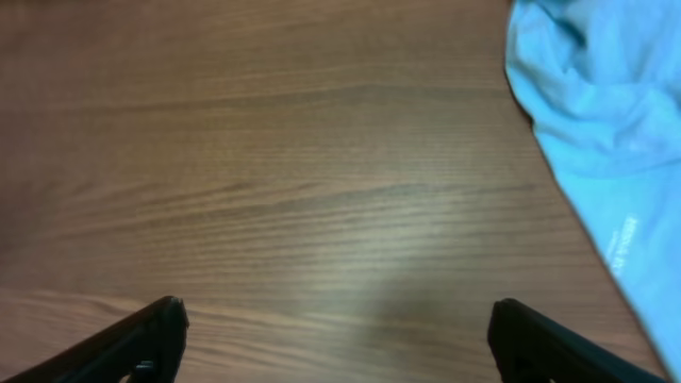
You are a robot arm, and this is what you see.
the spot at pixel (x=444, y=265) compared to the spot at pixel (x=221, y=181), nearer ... The spot at pixel (x=444, y=265).
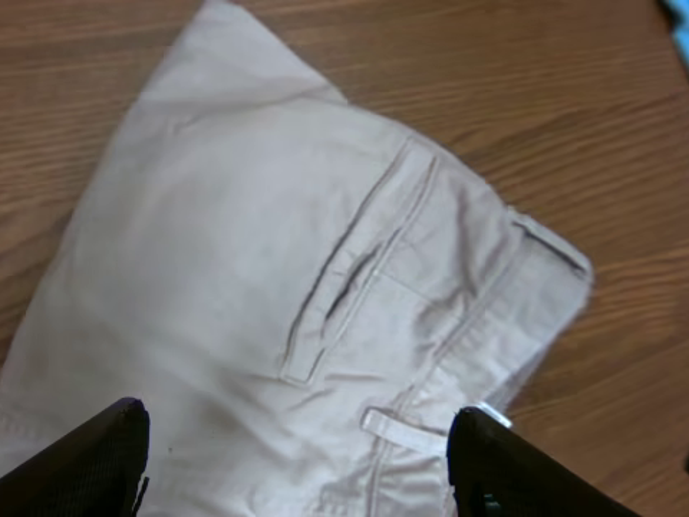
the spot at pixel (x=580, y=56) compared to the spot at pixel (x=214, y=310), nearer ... The spot at pixel (x=214, y=310).
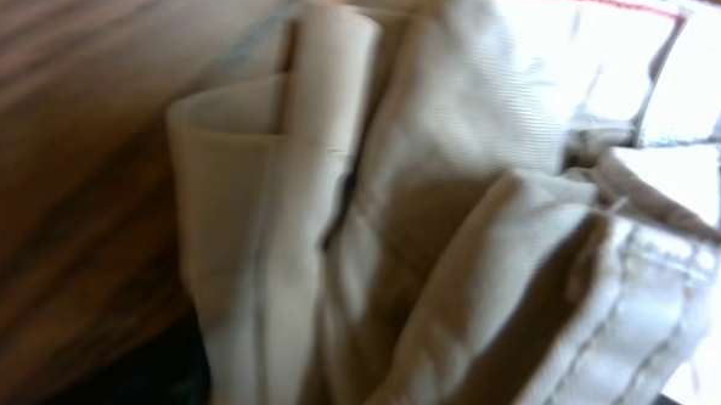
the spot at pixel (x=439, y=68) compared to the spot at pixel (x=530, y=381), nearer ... The spot at pixel (x=530, y=381).
